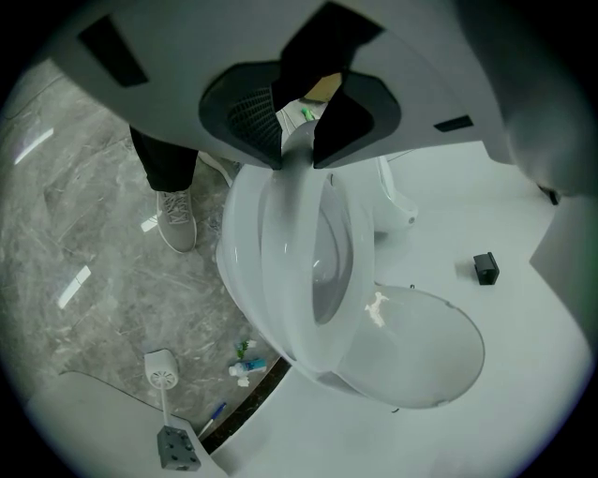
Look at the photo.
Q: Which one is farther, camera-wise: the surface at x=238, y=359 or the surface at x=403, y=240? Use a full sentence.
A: Out of the surface at x=238, y=359 and the surface at x=403, y=240, the one further from the camera is the surface at x=403, y=240.
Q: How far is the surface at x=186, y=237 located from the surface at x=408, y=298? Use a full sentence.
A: distance from the surface at x=186, y=237 to the surface at x=408, y=298 is roughly 71.0 cm
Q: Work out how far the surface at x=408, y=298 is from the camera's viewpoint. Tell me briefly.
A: The depth at the surface at x=408, y=298 is 36.8 cm.
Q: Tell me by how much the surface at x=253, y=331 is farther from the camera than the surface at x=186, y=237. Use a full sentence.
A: The depth gap between the surface at x=186, y=237 and the farther surface at x=253, y=331 is 20.1 cm.
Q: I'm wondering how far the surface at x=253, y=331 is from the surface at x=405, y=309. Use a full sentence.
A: Measured in 3D, the distance from the surface at x=405, y=309 to the surface at x=253, y=331 is 60.6 cm.
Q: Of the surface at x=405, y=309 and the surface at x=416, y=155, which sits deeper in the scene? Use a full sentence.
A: When the surface at x=405, y=309 and the surface at x=416, y=155 are compared by camera distance, the farther is the surface at x=416, y=155.
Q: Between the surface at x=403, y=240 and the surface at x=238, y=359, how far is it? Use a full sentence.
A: distance from the surface at x=238, y=359 to the surface at x=403, y=240 is roughly 138.4 cm
